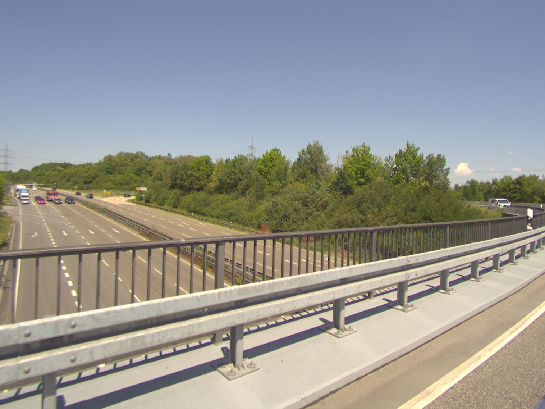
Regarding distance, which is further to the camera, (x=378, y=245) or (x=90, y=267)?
(x=90, y=267)

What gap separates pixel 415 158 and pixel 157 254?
144 ft

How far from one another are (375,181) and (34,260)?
46475mm

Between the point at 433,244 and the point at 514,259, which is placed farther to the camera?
the point at 514,259

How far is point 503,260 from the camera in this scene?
830 cm

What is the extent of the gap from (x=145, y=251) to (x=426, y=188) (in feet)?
125

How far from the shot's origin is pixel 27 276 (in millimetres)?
31317

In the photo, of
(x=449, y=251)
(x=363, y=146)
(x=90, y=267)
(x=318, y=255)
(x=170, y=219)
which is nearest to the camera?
(x=449, y=251)

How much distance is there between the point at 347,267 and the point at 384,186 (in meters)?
20.7

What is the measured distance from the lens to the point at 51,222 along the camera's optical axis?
6620 centimetres

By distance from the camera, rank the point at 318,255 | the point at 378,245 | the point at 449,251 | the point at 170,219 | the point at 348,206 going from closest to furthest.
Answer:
the point at 378,245
the point at 449,251
the point at 318,255
the point at 348,206
the point at 170,219

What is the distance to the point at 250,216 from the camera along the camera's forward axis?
72484mm

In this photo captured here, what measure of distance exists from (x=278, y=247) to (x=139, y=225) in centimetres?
2869

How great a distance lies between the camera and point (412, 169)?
59461 mm

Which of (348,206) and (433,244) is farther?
(348,206)

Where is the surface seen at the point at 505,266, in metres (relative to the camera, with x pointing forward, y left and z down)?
(7.63, -5.10, 1.31)

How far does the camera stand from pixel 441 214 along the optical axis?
45.0 metres

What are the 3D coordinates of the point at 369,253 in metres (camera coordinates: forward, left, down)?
(47.60, -13.02, 6.29)

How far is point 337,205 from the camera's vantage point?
57917 mm

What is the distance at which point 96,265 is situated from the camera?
35624mm

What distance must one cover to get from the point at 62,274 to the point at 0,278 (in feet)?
14.9

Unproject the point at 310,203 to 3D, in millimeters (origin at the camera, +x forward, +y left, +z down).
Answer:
(61589, -6653, -201)

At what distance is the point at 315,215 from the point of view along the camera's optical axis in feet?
195
